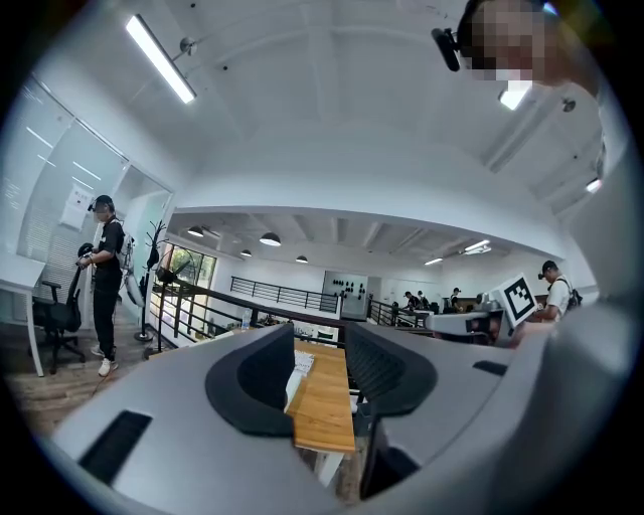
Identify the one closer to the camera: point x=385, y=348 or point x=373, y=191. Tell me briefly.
From the camera's viewpoint, the closer of point x=385, y=348 and point x=373, y=191 is point x=385, y=348.

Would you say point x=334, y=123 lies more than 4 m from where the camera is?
no

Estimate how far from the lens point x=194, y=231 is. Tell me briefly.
Measured from the camera, point x=194, y=231 is 3.87 m away.

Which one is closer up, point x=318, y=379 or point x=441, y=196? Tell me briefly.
Of point x=318, y=379 and point x=441, y=196, the camera is closer to point x=318, y=379.

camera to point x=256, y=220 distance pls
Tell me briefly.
The camera is separated from point x=256, y=220 by 5.44 m.

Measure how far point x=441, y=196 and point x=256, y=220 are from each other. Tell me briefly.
From point x=441, y=196 to point x=256, y=220 it is 5.57 m.

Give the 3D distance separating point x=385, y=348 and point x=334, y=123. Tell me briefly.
Point x=385, y=348 and point x=334, y=123 sit about 2.86 m from each other.

